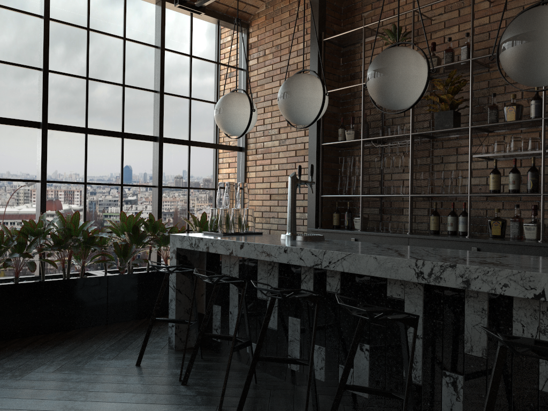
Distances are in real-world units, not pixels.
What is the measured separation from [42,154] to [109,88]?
1024mm

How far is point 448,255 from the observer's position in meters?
2.39

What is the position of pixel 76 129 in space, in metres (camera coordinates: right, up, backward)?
(-1.99, 0.77, -4.77)

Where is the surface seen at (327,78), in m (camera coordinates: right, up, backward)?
(0.61, 1.43, -5.36)

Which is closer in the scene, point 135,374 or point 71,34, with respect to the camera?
point 135,374

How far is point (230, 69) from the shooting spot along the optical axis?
608 cm

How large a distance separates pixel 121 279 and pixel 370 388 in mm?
3014

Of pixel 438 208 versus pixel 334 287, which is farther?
pixel 438 208

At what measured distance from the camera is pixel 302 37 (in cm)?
543

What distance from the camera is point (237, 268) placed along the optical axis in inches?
135

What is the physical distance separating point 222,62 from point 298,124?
126 inches

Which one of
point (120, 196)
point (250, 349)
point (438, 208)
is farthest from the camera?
point (120, 196)

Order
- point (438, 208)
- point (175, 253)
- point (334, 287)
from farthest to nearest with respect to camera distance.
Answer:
point (438, 208) > point (175, 253) > point (334, 287)

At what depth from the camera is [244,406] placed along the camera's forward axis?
8.76ft

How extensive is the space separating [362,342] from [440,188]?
7.45 feet

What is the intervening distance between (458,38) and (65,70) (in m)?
3.82

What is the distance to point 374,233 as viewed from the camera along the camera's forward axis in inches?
177

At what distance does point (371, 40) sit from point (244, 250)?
3.27 meters

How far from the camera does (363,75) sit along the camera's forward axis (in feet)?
15.8

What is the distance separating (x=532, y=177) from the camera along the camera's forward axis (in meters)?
3.74

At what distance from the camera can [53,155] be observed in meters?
4.64

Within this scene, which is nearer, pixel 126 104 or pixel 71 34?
pixel 71 34

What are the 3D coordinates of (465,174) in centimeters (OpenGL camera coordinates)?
(169, 28, -419)
